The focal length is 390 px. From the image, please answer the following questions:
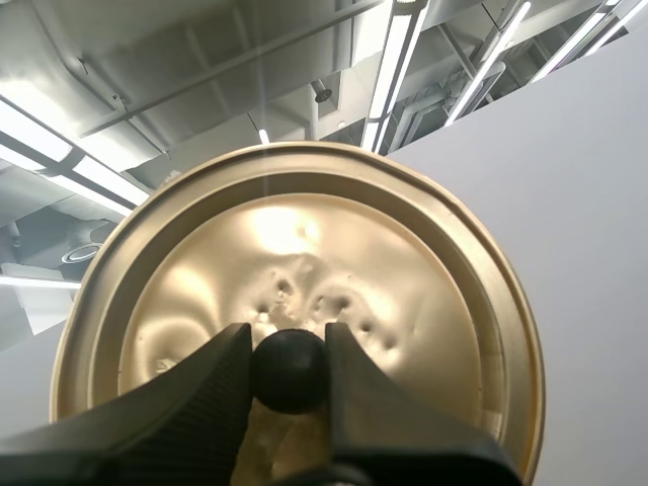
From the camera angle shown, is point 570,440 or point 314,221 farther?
point 570,440

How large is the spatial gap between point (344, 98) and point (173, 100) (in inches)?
59.74

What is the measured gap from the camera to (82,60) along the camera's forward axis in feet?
4.487

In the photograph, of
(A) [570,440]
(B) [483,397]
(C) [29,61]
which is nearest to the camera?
(B) [483,397]

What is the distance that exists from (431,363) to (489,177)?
28.0 cm

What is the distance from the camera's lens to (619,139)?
38.3cm

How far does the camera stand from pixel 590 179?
0.376 metres

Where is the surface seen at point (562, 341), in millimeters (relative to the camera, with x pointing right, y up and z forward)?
(211, -93, 356)

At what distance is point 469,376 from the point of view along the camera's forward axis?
139mm

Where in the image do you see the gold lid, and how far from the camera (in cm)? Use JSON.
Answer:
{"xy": [305, 244], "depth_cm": 14.8}

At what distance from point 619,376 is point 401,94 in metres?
3.124

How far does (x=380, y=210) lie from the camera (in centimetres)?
15.2

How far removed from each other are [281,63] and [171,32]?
571 millimetres

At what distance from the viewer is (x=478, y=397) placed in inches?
5.36

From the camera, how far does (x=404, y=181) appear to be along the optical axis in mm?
148

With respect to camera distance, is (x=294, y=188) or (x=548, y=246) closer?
(x=294, y=188)

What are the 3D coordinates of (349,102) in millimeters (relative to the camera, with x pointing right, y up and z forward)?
(145, 1069, 3049)

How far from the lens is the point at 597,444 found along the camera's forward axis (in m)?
0.348
